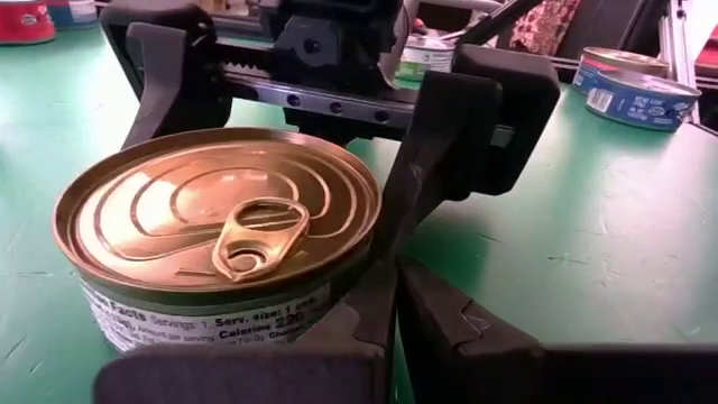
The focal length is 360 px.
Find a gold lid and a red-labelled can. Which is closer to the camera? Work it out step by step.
Gold lid: at (218, 209), depth ≈ 10.0 cm
Red-labelled can: at (26, 20), depth ≈ 30.7 cm
Depths: 10.0 < 30.7
Answer: gold lid
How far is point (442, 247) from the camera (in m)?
0.15
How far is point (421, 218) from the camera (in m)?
0.14
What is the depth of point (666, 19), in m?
0.41
